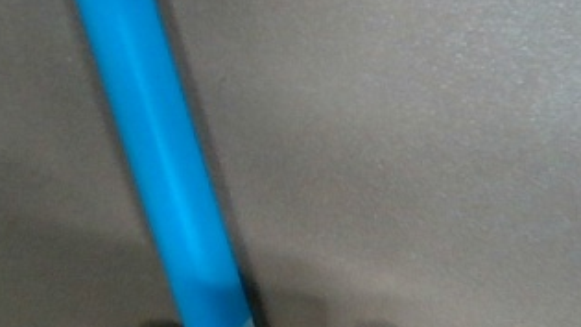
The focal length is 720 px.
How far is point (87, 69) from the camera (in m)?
0.157
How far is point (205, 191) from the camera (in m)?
0.150
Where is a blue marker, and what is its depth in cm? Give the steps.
Position in the image: (155, 169)
Opposite edges: (139, 196), (209, 174)
Size in pixels = sqrt((209 - 139)**2 + (196 - 174)**2) = 73 px
True size ~ 1.5 cm
Distance = focal length * true size / size in pixels = 720 * 1.5 / 73 = 14.8 cm
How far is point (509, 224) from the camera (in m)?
0.160
